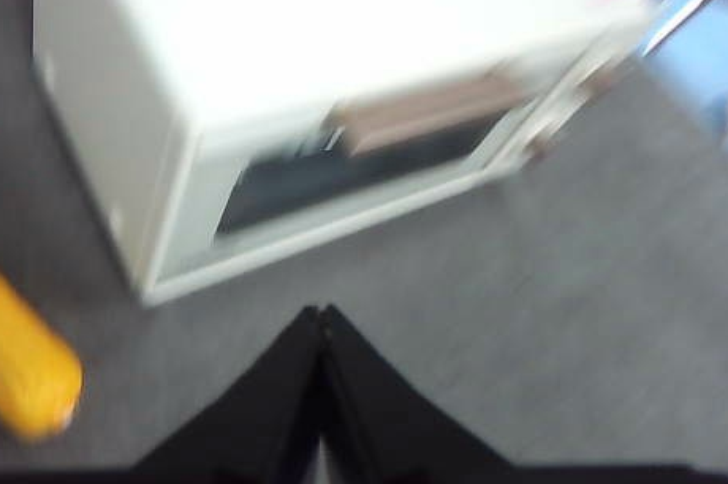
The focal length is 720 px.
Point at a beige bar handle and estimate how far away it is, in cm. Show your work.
Pixel: (379, 124)
Edges: (423, 90), (434, 131)
Size in pixels = sqrt((434 - 423)**2 + (131 - 90)**2) = 42 px
True size ~ 2.5 cm
Distance = focal length * true size / size in pixels = 720 * 2.5 / 42 = 42.9 cm
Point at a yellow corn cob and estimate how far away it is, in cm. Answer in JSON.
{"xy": [24, 369], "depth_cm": 40.2}
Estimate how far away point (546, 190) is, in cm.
68.0
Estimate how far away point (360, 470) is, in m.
0.08
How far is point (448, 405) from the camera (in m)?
0.51
